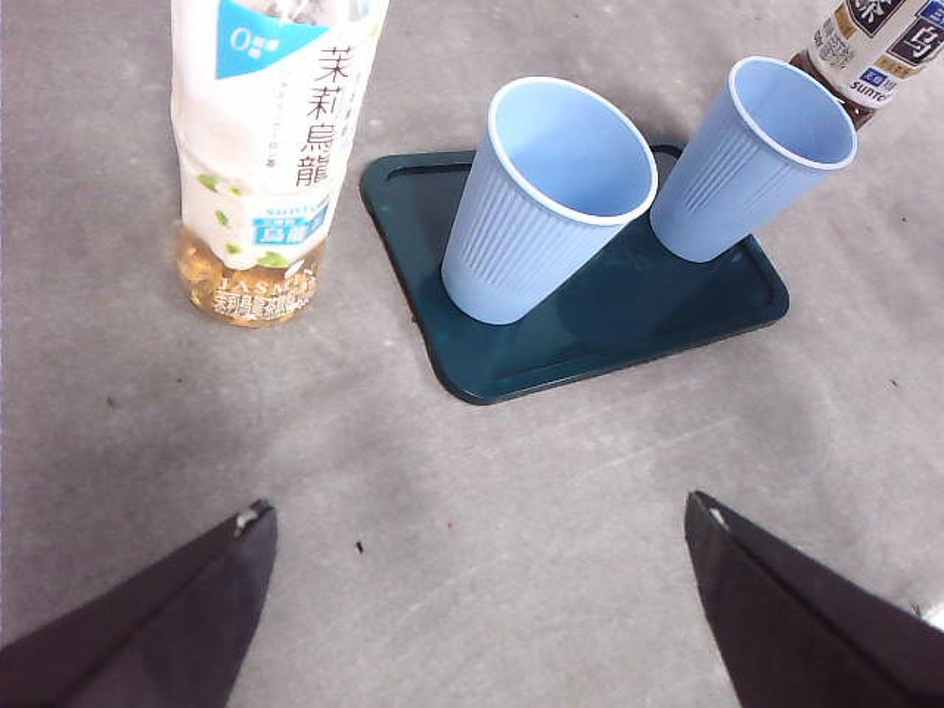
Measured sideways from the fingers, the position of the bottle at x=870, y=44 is 23.1 centimetres right.
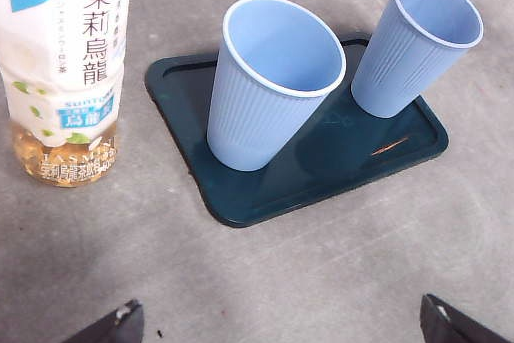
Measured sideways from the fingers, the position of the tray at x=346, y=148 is 5.6 centimetres right.
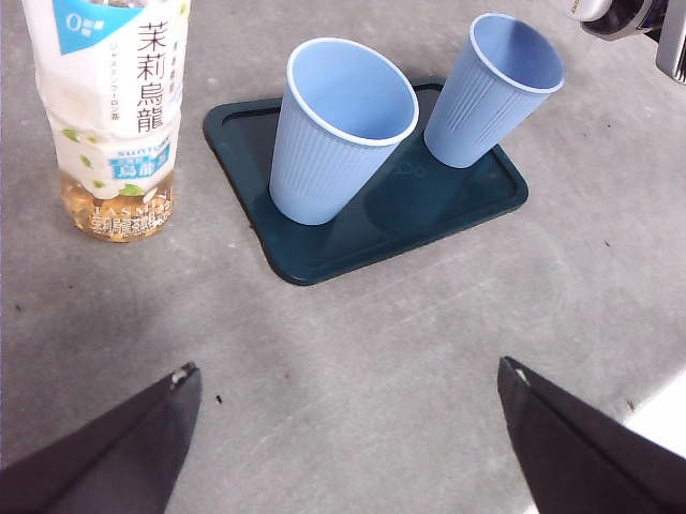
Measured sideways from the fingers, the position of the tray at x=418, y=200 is 5.6 centimetres right.
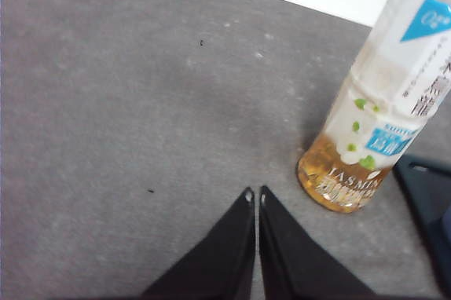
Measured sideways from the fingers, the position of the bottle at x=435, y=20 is 9.8 centimetres right.
